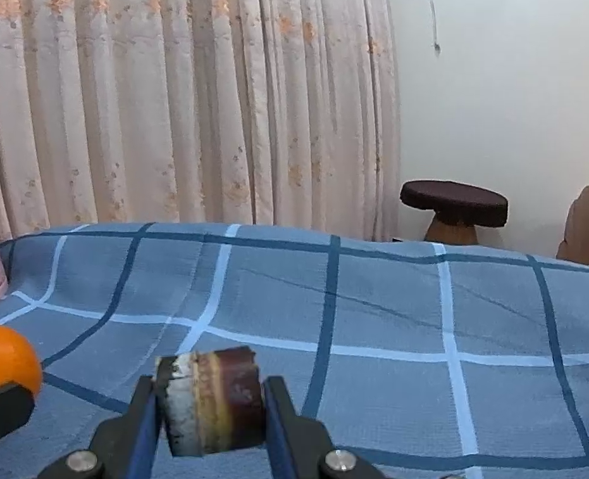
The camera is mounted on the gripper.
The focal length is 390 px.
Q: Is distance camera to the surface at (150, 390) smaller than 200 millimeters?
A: yes
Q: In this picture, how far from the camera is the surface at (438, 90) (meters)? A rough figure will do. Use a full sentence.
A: In camera coordinates, the surface at (438, 90) has a depth of 2.28 meters.
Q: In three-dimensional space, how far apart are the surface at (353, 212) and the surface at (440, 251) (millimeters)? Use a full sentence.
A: Taking depth into account, the surface at (353, 212) and the surface at (440, 251) are 1907 millimeters apart.
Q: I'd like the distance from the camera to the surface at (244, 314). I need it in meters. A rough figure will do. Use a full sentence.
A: From where the picture was taken, the surface at (244, 314) is about 0.33 meters away.
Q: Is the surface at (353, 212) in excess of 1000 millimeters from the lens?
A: yes
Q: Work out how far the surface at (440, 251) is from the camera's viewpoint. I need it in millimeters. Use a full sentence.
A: The surface at (440, 251) has a depth from the camera of 358 millimeters.
